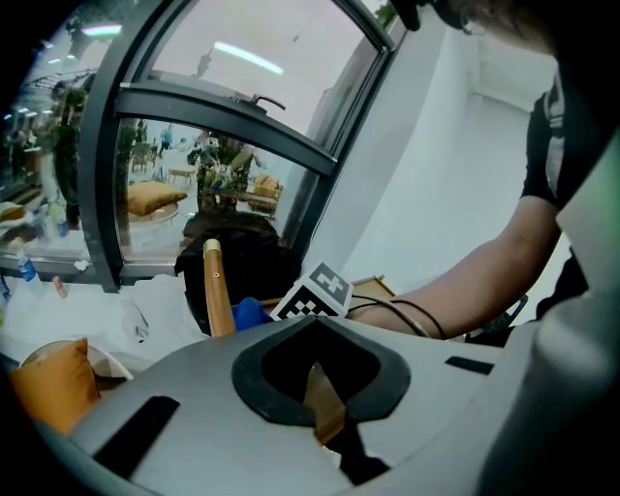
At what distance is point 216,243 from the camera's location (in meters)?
0.218

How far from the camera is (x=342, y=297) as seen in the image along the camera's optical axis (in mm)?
160

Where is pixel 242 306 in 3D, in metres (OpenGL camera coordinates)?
(-0.131, -0.116, -0.250)

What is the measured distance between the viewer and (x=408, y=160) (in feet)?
1.464

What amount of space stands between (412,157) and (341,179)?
314 millimetres

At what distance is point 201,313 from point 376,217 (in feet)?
2.224

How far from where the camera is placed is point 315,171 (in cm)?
62.8

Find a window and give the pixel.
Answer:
(174,184)

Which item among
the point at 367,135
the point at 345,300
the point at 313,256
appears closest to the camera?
the point at 345,300

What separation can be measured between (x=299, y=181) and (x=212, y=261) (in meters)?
0.747

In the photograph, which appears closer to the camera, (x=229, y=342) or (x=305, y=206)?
(x=229, y=342)

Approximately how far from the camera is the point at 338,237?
64.9cm

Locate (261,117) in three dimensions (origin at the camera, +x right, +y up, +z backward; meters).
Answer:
(-0.160, 0.405, -0.358)

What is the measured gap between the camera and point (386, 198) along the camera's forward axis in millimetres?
512

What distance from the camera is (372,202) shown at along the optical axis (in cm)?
53.2

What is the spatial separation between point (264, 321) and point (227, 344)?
0.213m

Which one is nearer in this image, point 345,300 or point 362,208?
point 345,300

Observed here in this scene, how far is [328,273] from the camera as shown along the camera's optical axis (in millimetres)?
181
